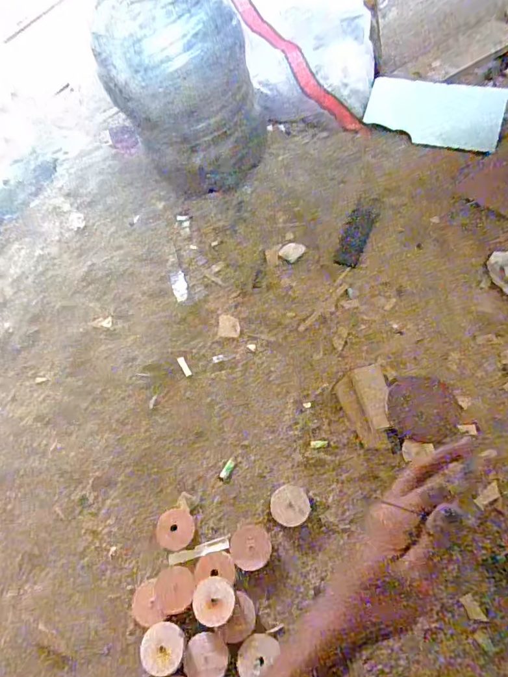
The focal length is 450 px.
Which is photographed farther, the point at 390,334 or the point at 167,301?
the point at 167,301

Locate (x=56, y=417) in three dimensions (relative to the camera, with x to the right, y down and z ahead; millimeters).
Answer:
(-327, 131, 746)

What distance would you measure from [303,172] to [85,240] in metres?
0.47

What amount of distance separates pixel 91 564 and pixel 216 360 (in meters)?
0.34

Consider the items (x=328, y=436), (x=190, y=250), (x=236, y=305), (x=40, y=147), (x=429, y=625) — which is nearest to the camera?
(x=429, y=625)

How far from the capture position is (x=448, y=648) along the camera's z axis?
0.52m

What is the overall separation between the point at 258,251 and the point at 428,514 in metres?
0.52

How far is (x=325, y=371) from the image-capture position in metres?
0.69

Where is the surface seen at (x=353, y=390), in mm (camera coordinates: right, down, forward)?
(148, 78, 669)

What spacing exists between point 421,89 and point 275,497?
0.74 meters

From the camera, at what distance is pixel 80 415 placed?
733 millimetres

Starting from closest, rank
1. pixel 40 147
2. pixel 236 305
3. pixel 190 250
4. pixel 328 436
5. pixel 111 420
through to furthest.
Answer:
1. pixel 328 436
2. pixel 111 420
3. pixel 236 305
4. pixel 190 250
5. pixel 40 147

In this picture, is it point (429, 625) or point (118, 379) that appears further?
point (118, 379)

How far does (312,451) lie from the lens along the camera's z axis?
0.64 meters

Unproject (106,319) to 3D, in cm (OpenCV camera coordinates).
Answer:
(-27.0, -3.4, 82.6)

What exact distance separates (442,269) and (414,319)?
0.326 ft

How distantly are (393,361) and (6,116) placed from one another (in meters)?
1.15

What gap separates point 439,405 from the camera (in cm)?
63.3

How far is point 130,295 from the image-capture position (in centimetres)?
84.8

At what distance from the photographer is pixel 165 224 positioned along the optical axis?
0.91 m

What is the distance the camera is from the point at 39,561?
2.094 ft

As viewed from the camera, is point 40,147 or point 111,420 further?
point 40,147

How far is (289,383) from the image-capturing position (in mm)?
697
